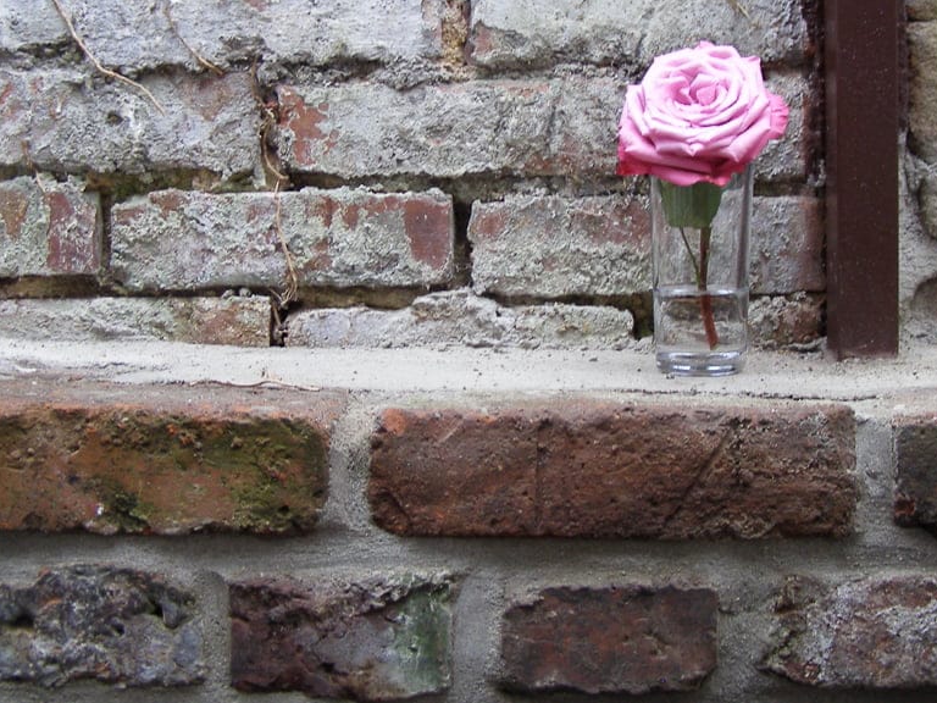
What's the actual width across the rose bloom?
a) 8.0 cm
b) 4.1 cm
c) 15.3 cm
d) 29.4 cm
a)
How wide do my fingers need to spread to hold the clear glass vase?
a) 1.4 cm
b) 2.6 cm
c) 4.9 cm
c)
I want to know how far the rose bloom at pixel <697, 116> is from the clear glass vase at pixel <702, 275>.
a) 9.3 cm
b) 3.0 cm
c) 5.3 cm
a)
